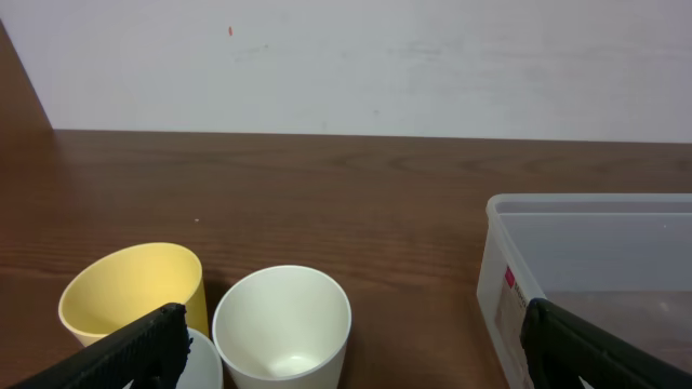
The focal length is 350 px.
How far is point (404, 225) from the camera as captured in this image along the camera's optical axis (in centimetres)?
40.6

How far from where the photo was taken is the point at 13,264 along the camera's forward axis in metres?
0.34

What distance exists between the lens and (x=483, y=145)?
1.927 feet

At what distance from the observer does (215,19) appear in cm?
51.5

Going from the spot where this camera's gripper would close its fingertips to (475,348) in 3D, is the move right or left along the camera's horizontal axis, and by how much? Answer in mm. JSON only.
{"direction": "right", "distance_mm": 99}

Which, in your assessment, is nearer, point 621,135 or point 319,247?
point 319,247

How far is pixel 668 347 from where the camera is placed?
274 millimetres

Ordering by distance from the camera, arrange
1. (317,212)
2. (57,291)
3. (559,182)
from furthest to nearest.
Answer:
1. (559,182)
2. (317,212)
3. (57,291)

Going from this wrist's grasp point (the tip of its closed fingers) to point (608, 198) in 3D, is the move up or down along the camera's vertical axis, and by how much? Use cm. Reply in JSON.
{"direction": "up", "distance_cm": 3.1}

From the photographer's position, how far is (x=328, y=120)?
59.1 centimetres

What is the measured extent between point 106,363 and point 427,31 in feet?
1.79

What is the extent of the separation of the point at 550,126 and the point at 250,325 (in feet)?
1.88

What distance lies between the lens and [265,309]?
23.4 centimetres

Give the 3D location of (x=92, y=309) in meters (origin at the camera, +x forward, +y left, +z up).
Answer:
(0.219, 0.161, -0.072)

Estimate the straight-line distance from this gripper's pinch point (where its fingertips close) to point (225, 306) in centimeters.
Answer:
13.8

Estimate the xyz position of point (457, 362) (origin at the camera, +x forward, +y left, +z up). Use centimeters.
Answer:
(26.3, -8.2, -12.6)

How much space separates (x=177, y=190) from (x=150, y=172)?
7.7cm

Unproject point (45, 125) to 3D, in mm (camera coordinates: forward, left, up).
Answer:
(614, 535, 123)

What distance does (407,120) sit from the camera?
0.59 meters

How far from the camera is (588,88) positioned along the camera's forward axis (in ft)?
1.80

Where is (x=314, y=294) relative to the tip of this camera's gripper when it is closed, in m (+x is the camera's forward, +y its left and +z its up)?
(0.133, 0.022, -0.031)

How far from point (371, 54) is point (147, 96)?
0.38m

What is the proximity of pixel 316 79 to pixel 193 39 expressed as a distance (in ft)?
0.64

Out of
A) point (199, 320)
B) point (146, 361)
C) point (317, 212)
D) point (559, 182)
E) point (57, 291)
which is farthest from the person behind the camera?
point (559, 182)

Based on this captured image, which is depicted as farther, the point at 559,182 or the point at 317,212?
the point at 559,182

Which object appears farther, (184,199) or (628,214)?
(184,199)

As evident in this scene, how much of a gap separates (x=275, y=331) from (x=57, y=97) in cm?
62.2
